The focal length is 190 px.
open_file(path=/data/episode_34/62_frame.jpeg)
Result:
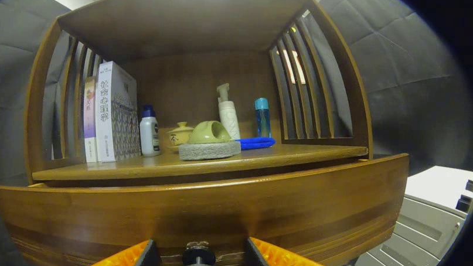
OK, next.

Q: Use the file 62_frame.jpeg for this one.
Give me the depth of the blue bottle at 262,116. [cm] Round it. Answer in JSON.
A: {"value_cm": 50}
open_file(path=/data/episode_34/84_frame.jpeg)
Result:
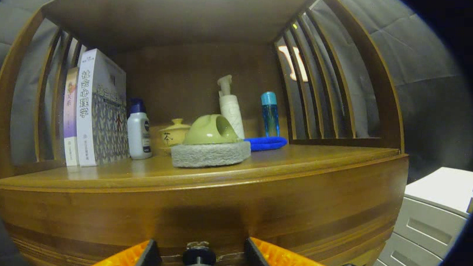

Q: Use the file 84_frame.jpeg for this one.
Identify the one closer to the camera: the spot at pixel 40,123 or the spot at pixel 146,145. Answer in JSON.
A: {"value": "spot at pixel 40,123"}
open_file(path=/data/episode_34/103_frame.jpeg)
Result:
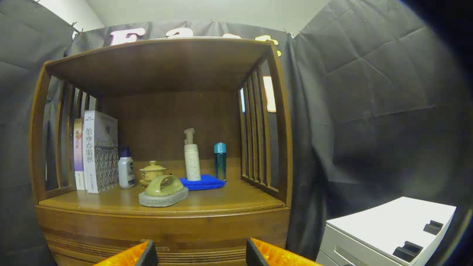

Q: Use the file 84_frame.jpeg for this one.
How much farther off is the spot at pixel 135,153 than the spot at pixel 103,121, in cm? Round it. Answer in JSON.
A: {"value_cm": 5}
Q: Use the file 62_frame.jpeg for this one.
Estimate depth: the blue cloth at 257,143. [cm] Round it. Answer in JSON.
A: {"value_cm": 42}
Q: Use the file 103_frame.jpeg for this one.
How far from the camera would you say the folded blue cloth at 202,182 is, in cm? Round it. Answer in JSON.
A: {"value_cm": 49}
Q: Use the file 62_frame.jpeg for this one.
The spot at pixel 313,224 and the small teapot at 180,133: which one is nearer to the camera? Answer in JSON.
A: {"value": "spot at pixel 313,224"}
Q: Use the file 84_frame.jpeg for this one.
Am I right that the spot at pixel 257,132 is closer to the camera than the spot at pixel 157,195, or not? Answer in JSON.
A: {"value": false}
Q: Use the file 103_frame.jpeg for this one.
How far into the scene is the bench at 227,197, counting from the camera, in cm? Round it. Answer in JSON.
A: {"value_cm": 40}
